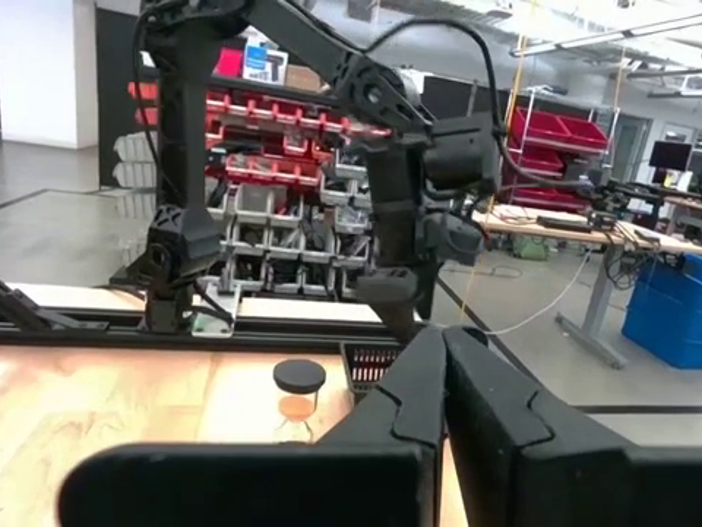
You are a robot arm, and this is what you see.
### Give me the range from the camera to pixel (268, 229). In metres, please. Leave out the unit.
2.24

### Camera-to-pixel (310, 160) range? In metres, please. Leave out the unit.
2.21

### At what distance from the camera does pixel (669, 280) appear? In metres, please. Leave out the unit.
2.72

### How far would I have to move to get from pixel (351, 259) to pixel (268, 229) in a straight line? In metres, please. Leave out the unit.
0.42

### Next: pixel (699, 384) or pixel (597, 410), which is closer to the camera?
pixel (597, 410)

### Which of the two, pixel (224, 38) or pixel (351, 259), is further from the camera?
pixel (351, 259)

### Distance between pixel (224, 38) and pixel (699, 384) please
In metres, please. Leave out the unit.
3.11

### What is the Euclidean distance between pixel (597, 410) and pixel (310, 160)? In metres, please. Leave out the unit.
1.83

